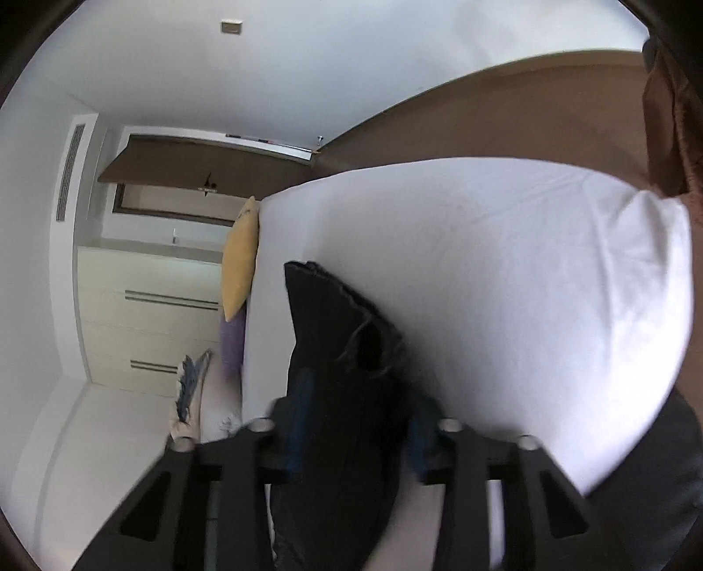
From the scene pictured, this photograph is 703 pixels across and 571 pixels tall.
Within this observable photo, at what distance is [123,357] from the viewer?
2094 mm

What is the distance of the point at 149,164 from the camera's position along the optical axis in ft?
6.274

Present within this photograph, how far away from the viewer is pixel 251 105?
1.574 metres

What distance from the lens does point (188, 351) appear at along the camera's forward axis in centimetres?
238.8

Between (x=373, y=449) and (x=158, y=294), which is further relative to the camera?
(x=158, y=294)

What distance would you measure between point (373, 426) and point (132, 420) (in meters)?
2.894

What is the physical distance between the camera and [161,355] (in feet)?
7.476

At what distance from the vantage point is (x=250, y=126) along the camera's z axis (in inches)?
78.13

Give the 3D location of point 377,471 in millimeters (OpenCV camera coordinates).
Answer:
(12, 77, 110)

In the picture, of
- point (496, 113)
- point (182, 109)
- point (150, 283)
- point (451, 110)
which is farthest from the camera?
point (150, 283)

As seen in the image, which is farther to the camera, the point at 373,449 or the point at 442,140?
the point at 442,140

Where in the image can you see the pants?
(339, 333)

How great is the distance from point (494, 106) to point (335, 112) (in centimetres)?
130.5

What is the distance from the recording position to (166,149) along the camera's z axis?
1954mm

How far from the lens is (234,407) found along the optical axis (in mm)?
1033

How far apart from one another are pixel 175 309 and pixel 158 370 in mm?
705

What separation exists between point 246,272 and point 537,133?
1.080 meters

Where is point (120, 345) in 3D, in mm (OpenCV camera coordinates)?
(-2396, 405, 2067)
